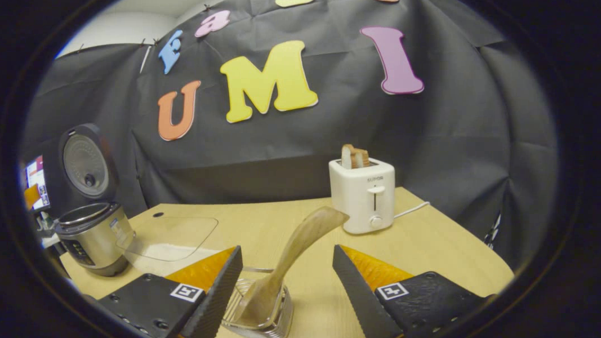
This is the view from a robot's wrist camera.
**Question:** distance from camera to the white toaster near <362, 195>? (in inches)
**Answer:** About 14.9 inches

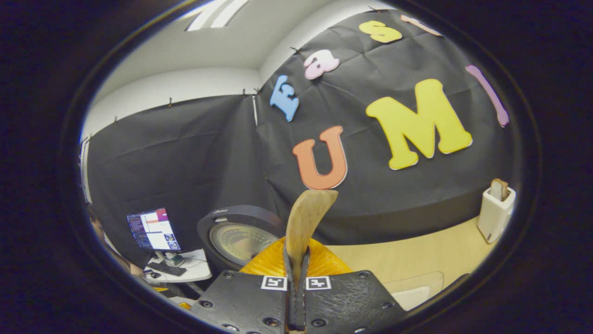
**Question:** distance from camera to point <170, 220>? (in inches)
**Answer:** About 32.9 inches

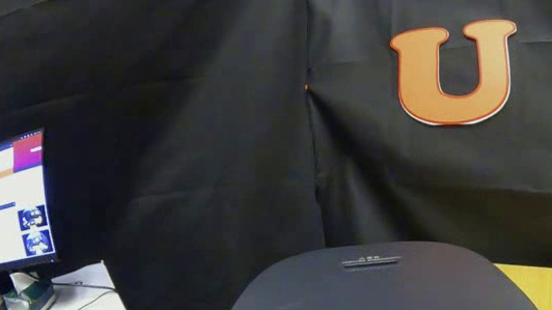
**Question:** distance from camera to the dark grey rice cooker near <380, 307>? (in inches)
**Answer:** About 7.0 inches

